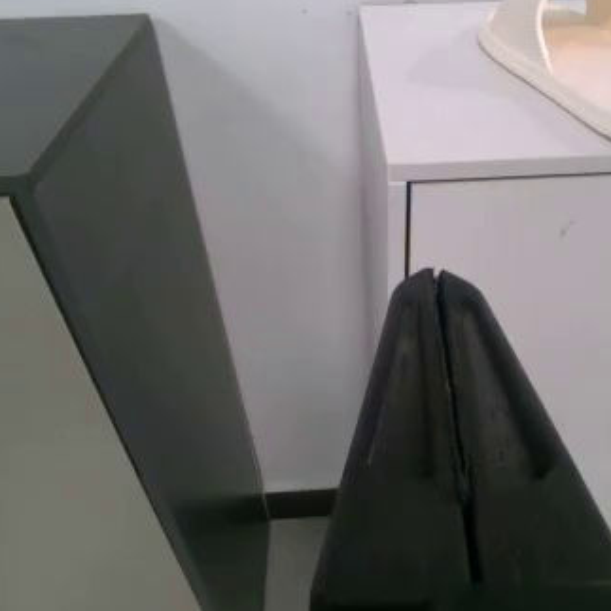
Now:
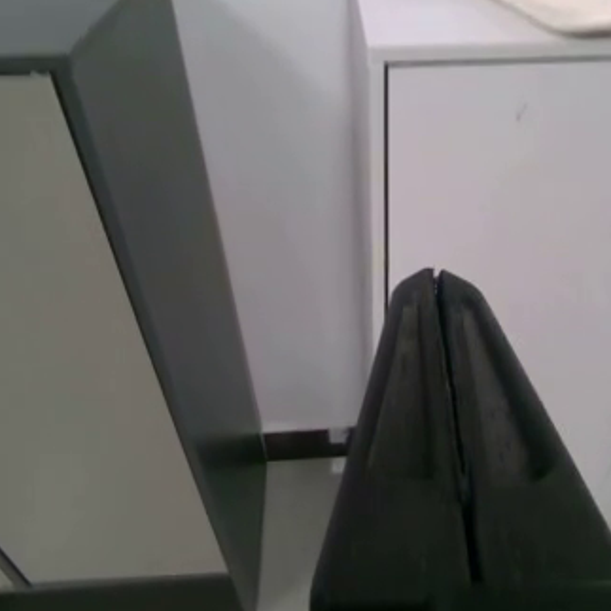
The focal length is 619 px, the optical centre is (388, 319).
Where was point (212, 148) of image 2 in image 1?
[209, 213]
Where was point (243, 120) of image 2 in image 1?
[242, 184]
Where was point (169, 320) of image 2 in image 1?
[160, 426]
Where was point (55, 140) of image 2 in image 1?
[20, 265]
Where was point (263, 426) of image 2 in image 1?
[265, 486]
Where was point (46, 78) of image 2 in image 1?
[4, 199]
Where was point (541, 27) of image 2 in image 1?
[596, 133]
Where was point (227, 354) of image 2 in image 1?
[227, 427]
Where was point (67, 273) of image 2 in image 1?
[40, 397]
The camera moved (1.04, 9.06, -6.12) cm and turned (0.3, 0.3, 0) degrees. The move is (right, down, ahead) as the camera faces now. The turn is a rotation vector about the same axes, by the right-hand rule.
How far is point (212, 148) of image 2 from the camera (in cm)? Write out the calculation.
In image 1: (209, 213)
Lens distortion: small
Without the rotation = (209, 213) rotated by (-0.3, -0.3, 0) degrees = (206, 216)
Disparity in y = 216 − 148 = 68 px
Pixels from centre = 216 − 319 = -103 px
Depth = (focal length × move down − pixels from centre × move ahead) ÷ disparity = (619 × 9.06 − (-103) × (-6.12)) ÷ 68 = (5608.14 − 630.36) ÷ 68 = 4977.78 ÷ 68 = 73.2 cm
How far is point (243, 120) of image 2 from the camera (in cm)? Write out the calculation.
In image 1: (242, 184)
Lens distortion: small
Without the rotation = (242, 184) rotated by (-0.3, -0.3, 0) degrees = (239, 187)
Disparity in y = 187 − 120 = 67 px
Pixels from centre = 187 − 319 = -132 px
Depth = (focal length × move down − pixels from centre × move ahead) ÷ disparity = (619 × 9.06 − (-132) × (-6.12)) ÷ 67 = (5608.14 − 807.84) ÷ 67 = 4800.3 ÷ 67 = 71.6 cm
